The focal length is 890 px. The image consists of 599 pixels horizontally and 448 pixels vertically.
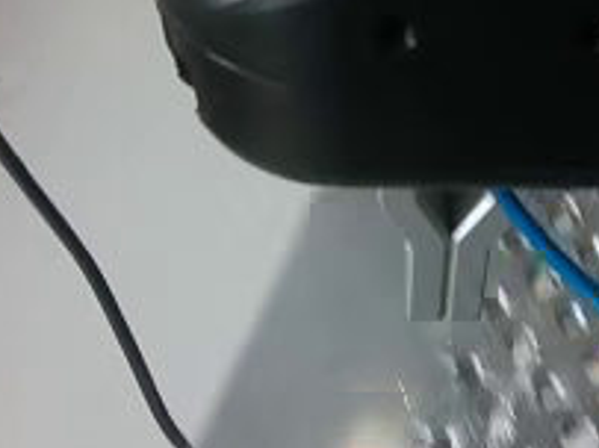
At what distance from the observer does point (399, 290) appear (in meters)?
0.237

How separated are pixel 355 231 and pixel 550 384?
0.232ft

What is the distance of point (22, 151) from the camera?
309 mm

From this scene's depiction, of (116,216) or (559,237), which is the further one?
(116,216)

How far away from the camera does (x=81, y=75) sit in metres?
0.320

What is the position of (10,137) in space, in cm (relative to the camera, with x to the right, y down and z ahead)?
(-9.7, -2.9, 31.4)

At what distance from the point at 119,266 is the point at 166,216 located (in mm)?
20

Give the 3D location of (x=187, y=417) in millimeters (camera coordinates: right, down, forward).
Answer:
(-29, 51, 238)

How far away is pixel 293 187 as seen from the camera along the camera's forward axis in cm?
26.6

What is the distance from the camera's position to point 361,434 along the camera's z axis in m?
0.220

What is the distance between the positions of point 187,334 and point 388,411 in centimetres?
6.3

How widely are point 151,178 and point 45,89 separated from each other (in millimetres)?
63

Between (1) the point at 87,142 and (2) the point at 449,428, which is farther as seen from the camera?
(1) the point at 87,142

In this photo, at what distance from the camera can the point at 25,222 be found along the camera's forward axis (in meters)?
0.292

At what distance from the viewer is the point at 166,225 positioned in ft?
0.897

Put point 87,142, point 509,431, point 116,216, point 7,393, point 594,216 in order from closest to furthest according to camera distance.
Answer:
1. point 509,431
2. point 594,216
3. point 7,393
4. point 116,216
5. point 87,142

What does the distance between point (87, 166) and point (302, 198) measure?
0.077 metres

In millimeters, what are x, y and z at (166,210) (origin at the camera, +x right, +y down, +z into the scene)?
(-40, -4, 277)

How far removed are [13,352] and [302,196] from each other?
9.5 centimetres

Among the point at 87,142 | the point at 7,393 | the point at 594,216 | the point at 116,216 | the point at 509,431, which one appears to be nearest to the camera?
the point at 509,431

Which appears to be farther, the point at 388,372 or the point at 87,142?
the point at 87,142

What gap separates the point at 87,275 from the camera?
0.273m

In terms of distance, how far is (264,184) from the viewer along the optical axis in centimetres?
27.1
